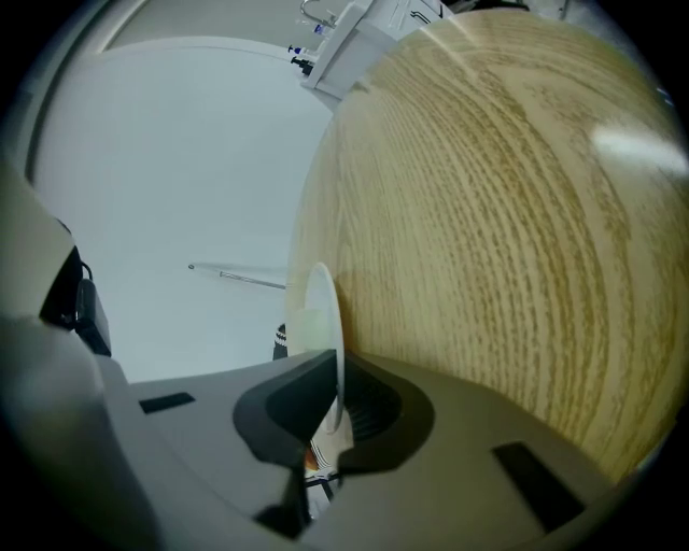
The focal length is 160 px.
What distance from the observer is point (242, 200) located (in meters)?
0.586

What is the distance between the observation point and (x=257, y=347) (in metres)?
0.878

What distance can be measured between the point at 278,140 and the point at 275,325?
3.049 feet

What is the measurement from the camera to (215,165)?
480 millimetres

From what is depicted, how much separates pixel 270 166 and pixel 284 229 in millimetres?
282

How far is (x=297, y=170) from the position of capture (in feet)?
2.033

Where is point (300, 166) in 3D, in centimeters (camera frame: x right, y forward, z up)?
(-18.4, 61.7, 46.8)

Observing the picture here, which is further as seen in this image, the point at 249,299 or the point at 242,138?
the point at 249,299

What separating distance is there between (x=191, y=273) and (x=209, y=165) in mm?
487

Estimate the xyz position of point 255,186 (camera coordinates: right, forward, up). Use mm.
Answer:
(-365, 583, 366)

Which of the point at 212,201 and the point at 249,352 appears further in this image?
the point at 249,352

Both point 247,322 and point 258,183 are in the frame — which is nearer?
point 258,183

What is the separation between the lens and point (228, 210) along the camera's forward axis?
0.577 metres

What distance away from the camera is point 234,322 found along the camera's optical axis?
2.534ft

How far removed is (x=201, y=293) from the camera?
65.0cm

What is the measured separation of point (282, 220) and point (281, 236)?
74 millimetres

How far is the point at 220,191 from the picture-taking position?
531mm

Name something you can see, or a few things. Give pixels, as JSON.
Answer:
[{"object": "plate", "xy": [326, 313]}, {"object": "table", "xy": [507, 238]}]
